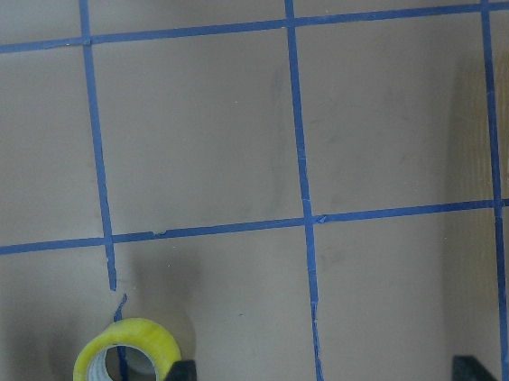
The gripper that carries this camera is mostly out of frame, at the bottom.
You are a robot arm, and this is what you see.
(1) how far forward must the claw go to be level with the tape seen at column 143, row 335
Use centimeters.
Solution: 30.5 centimeters.
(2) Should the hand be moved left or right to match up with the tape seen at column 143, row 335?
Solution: Left.
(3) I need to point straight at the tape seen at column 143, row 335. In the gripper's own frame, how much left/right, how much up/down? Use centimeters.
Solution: 18.3 centimeters left, then 10.9 centimeters down.
